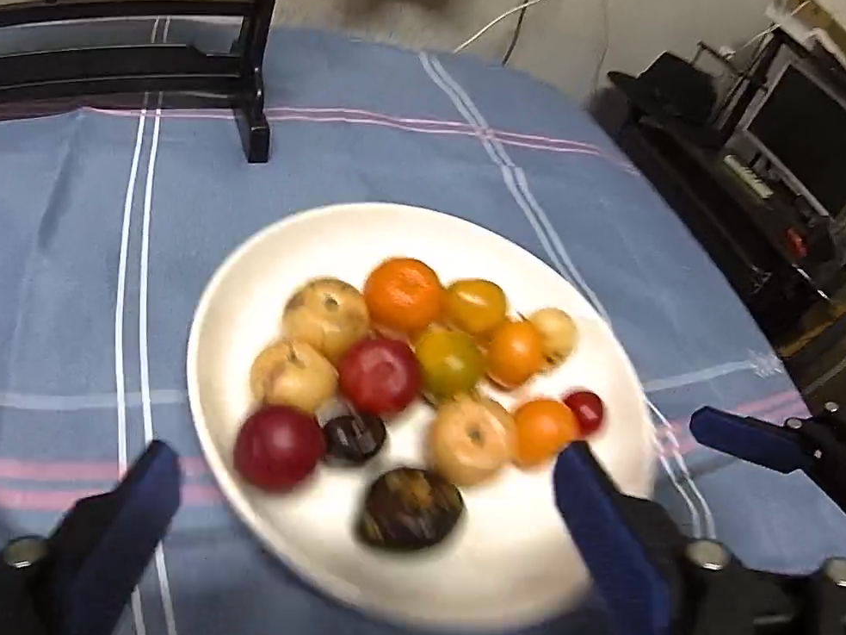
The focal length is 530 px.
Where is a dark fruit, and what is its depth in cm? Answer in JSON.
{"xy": [280, 444], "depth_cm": 19.8}
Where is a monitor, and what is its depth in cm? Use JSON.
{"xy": [802, 148], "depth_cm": 101.1}
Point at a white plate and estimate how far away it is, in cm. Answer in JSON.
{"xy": [510, 568], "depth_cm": 22.1}
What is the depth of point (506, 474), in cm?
26.1
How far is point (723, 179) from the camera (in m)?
0.901
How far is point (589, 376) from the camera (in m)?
0.309
